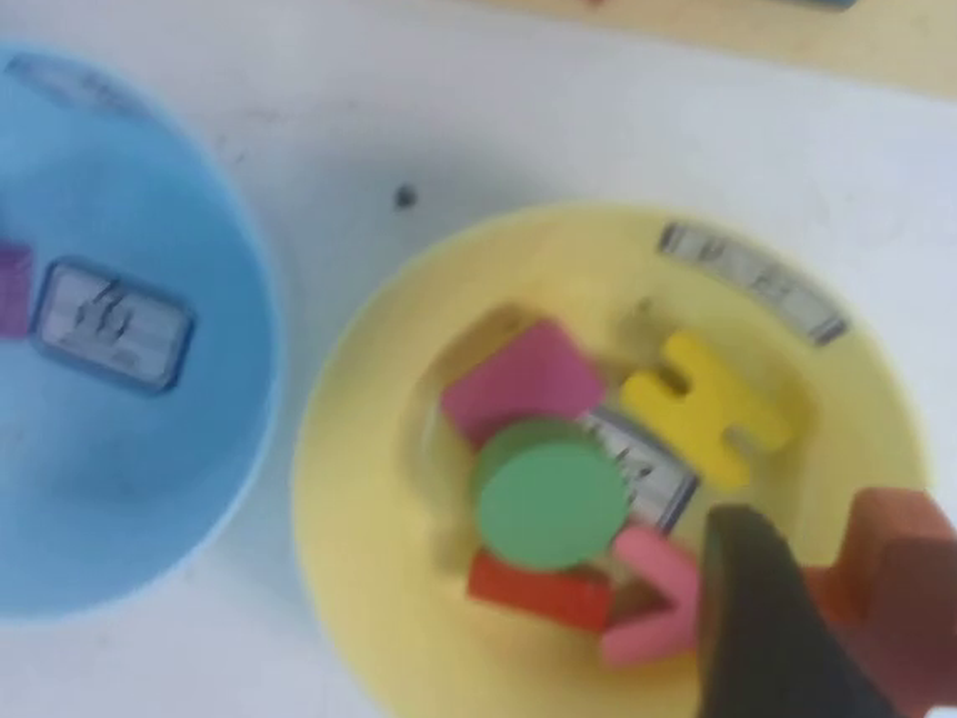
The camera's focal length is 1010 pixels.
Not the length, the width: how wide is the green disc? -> 1.2 inches
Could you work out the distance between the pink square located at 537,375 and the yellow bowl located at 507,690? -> 2.7 inches
